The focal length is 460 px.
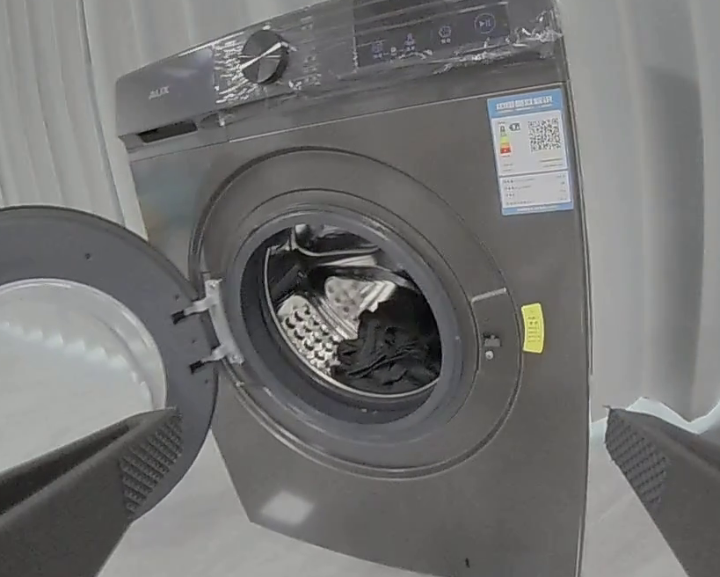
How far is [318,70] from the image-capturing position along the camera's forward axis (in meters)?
0.42

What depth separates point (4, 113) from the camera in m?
1.46

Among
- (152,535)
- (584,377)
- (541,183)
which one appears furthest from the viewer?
(152,535)

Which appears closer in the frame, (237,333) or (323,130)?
(323,130)

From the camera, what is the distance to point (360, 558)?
0.77m

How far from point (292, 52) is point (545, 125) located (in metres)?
0.27

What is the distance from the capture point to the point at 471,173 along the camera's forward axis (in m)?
0.41

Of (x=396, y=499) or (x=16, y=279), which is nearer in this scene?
(x=16, y=279)

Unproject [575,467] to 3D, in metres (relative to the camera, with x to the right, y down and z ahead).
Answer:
(0.245, 0.218, 0.501)

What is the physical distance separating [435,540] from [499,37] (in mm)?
670

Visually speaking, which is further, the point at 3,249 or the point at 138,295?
the point at 138,295

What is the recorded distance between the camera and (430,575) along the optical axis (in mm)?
714

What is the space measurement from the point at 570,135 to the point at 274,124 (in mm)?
307

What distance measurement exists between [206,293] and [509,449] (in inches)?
17.68

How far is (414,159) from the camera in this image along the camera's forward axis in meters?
0.43

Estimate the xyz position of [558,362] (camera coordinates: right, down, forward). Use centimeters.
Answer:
(20.2, 8.2, 45.5)

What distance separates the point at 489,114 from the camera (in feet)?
1.25

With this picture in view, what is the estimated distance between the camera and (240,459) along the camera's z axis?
2.553ft

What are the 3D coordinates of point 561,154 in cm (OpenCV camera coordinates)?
(17.9, -11.4, 36.9)

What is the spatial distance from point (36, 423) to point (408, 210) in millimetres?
500

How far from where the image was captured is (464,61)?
360mm

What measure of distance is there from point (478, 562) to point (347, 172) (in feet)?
1.94

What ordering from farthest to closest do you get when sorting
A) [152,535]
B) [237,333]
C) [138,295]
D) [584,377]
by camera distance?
[152,535] → [237,333] → [138,295] → [584,377]
